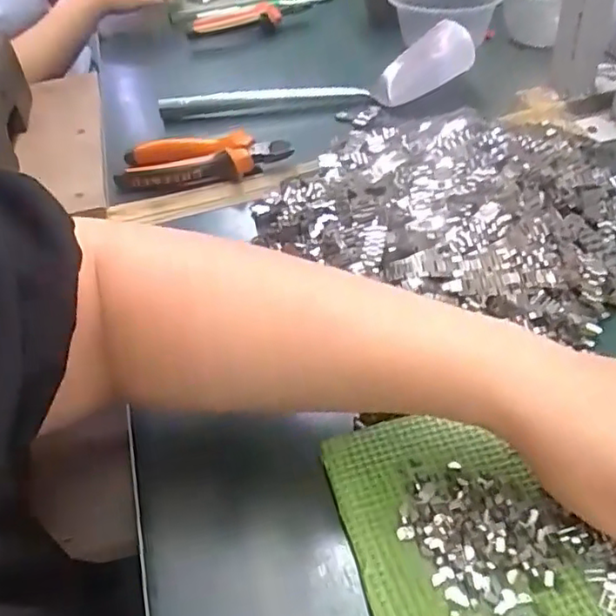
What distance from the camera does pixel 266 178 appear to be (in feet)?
1.72

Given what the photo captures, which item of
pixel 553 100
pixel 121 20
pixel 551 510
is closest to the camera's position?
pixel 551 510

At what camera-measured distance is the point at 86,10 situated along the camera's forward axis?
2.939 ft

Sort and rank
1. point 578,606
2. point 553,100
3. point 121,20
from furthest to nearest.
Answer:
1. point 121,20
2. point 553,100
3. point 578,606

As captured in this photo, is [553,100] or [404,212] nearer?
[404,212]

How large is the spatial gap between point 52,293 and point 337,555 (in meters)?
0.17

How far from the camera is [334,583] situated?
11.05 inches

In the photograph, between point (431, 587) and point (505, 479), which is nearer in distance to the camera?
point (431, 587)

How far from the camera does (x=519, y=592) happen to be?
0.26 metres

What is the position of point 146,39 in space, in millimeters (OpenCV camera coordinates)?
(-240, -399, 906)

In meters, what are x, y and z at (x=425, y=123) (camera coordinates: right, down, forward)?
(0.096, -0.150, 0.498)

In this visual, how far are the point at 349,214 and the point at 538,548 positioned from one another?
0.24 metres

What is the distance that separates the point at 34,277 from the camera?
0.753 feet

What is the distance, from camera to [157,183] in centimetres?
52.3

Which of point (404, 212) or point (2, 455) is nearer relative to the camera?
point (2, 455)

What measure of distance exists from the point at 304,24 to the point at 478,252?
22.93 inches

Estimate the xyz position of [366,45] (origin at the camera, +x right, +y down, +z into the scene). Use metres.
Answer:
(0.086, -0.384, 0.893)

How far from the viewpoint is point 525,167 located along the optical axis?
442 millimetres

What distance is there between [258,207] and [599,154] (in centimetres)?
28.7

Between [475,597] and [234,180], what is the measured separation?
381 mm

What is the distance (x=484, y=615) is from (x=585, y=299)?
20.7cm

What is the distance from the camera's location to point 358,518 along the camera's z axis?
293mm

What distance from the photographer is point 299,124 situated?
2.072 feet
